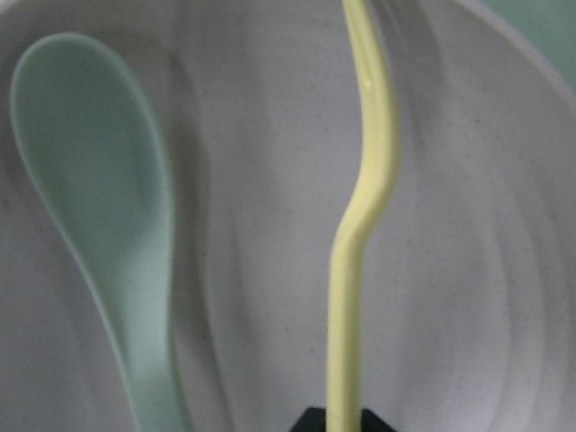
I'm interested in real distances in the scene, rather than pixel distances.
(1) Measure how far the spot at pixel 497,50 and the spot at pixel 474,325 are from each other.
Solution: It comes to 7.2cm.
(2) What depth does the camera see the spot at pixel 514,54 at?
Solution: Roughly 14.2cm.
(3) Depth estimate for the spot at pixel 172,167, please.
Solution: The spot at pixel 172,167 sits about 16.3cm away.
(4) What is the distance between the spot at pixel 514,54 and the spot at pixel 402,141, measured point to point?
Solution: About 3.4cm.
